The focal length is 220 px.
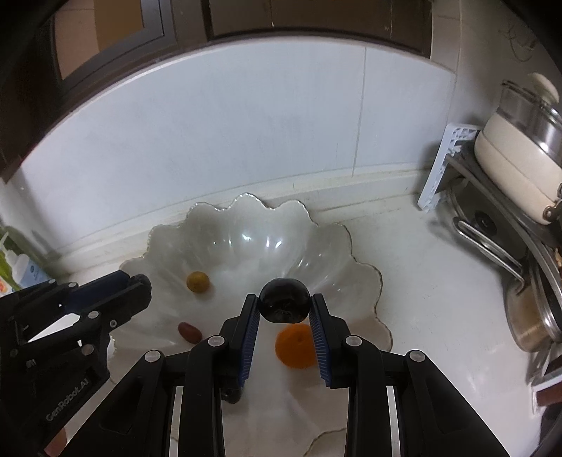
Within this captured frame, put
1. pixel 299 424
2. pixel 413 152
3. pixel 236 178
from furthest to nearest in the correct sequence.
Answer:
pixel 413 152 > pixel 236 178 > pixel 299 424

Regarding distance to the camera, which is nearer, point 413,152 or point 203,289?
point 203,289

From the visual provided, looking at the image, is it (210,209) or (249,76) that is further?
(210,209)

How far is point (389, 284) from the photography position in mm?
250

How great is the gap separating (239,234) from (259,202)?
0.152 feet

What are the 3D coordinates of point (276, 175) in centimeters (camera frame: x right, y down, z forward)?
(-1.0, -9.0, 28.6)

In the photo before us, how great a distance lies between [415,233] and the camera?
11.70 inches

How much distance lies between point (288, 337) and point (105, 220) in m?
0.315

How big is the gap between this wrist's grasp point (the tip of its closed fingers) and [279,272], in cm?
12.9

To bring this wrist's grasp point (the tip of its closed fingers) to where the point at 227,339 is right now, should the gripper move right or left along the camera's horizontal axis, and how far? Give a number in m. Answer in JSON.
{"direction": "left", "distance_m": 0.024}

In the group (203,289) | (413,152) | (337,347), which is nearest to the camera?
(337,347)

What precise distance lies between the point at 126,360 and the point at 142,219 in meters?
0.204

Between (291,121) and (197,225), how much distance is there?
0.559 ft

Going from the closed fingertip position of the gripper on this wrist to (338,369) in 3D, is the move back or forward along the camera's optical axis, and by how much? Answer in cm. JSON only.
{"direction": "back", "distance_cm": 6.2}

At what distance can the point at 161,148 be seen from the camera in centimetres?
20.9

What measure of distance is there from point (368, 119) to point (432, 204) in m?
0.188

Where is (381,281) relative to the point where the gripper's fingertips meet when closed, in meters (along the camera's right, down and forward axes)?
(0.085, -0.002, 0.047)

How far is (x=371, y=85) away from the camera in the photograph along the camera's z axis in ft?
0.663

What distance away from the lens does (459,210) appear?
238 mm

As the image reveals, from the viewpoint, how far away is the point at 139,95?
151mm

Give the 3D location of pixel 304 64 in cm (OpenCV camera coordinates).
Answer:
(2.2, -19.0, 17.5)

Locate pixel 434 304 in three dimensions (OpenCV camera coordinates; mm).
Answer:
(195, 81, 224)

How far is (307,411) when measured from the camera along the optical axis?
16.5 cm

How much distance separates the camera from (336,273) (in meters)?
0.217

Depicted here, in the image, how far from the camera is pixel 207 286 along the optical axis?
248mm

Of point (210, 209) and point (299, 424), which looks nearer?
point (299, 424)

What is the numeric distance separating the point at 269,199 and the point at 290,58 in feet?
0.604
